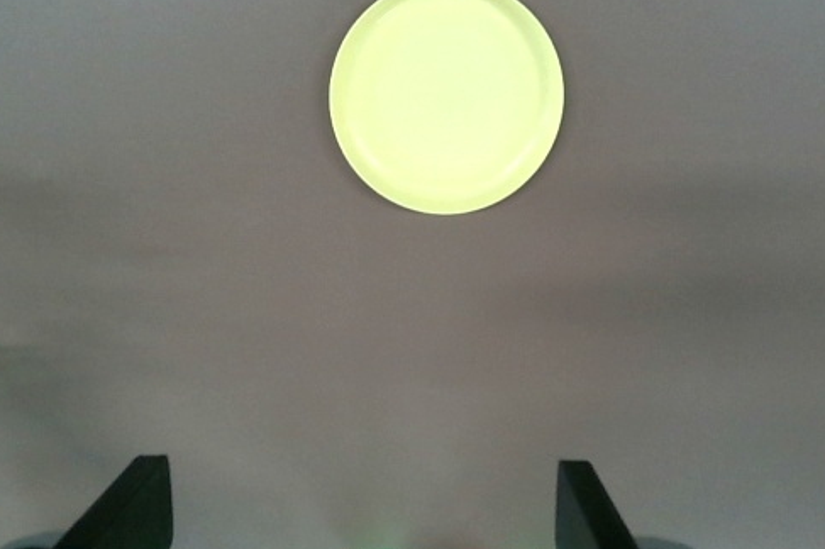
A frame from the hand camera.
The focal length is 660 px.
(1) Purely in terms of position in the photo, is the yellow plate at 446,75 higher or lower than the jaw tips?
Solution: In the photo, the yellow plate at 446,75 appears higher than the jaw tips.
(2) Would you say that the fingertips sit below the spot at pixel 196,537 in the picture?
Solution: No.
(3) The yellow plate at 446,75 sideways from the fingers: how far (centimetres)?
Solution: Should be 4.0 centimetres to the right.
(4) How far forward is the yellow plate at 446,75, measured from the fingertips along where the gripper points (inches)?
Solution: That'd be 14.8 inches.
